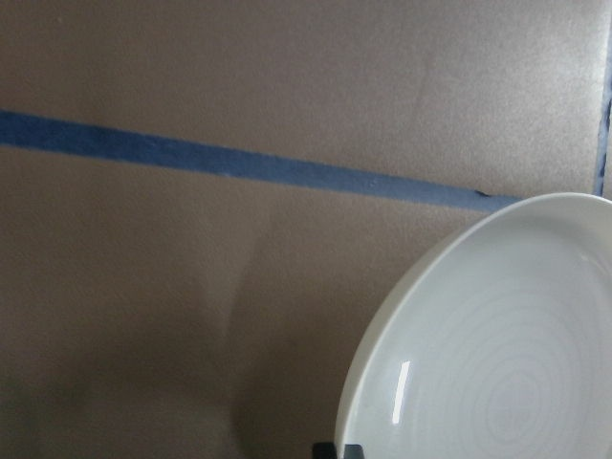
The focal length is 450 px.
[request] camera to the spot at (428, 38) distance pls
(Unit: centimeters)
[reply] 24.9 centimeters, roughly.
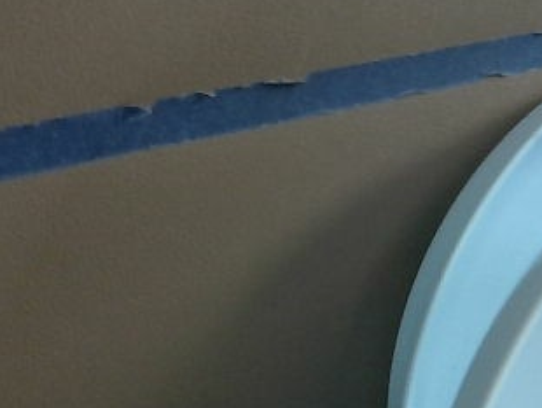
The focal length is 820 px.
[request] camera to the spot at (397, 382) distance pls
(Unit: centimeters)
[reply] 20.6 centimeters, roughly.
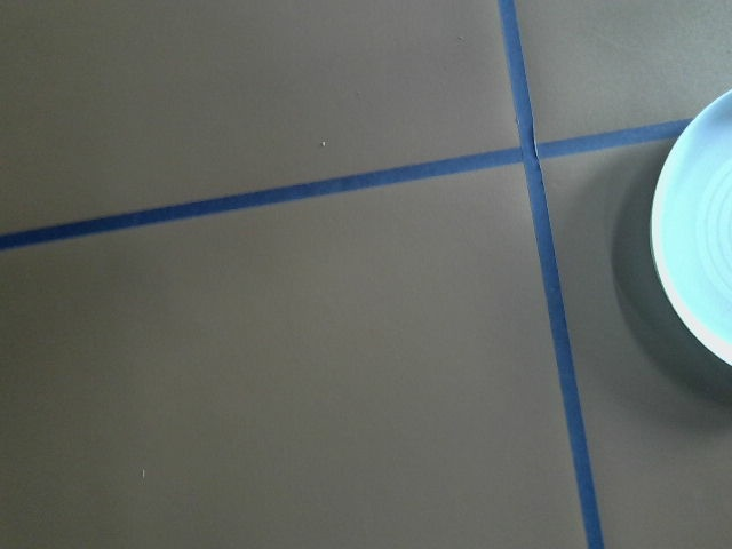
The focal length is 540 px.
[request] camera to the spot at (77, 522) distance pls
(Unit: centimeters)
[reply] 34.4 centimeters, roughly.
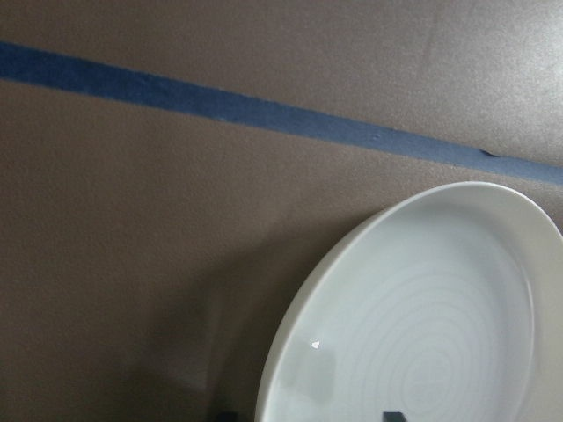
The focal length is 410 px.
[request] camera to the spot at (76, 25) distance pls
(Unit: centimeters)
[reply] 11.7 centimeters, roughly.
